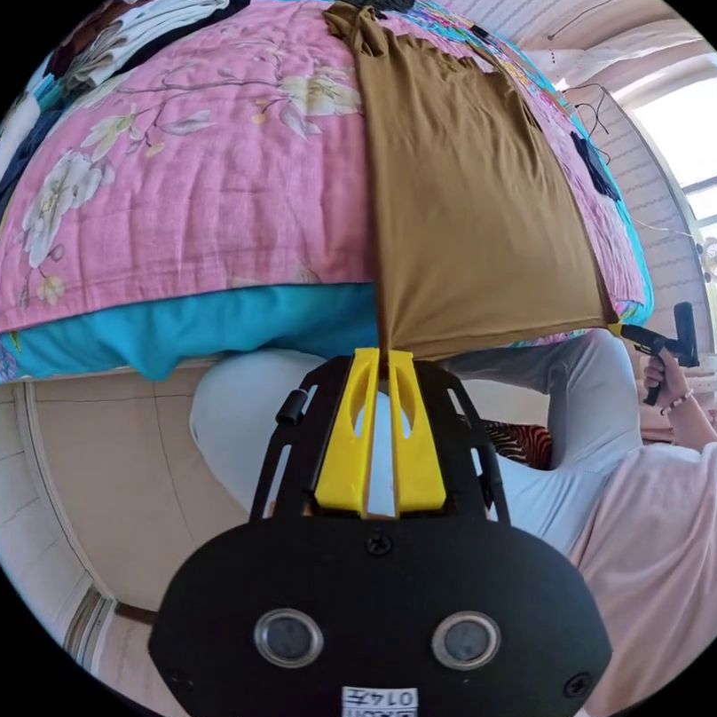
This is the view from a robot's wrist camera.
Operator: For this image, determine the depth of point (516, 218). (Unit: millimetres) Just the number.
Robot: 242
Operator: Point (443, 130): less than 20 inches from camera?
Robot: Yes.
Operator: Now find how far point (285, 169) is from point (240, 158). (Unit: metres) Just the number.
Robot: 0.042
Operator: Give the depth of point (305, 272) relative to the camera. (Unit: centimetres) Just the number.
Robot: 18.6
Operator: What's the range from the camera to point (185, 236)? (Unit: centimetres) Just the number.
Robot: 15.1
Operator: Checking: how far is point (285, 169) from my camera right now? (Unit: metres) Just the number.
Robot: 0.168
